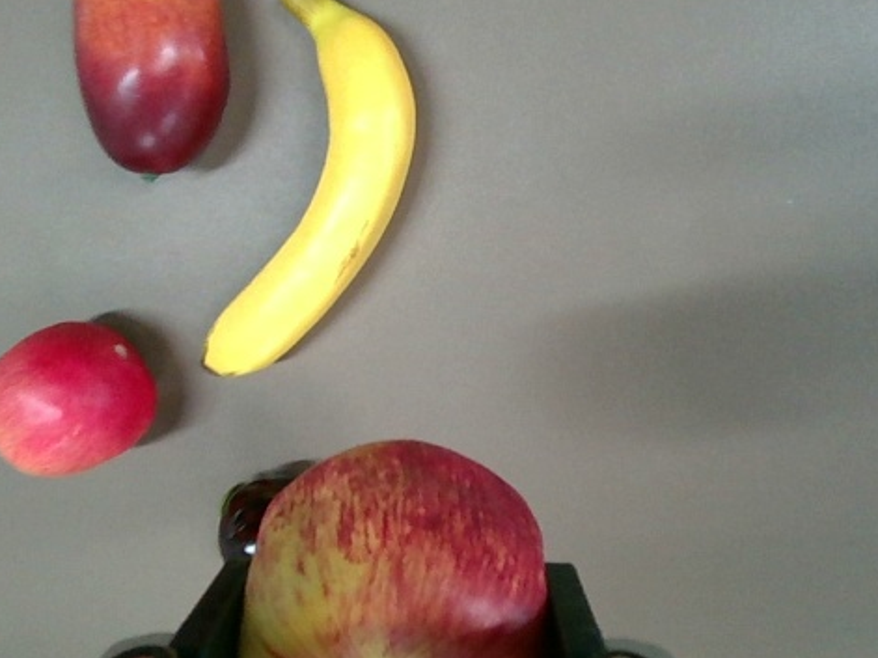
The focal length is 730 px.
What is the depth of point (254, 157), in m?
0.359
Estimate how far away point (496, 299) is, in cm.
35.8
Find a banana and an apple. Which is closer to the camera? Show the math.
Banana: pixel (332, 243), depth ≈ 32.2 cm
Apple: pixel (394, 627), depth ≈ 12.5 cm
Compare the depths: 12.5 < 32.2
Answer: apple
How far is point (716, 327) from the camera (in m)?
0.345
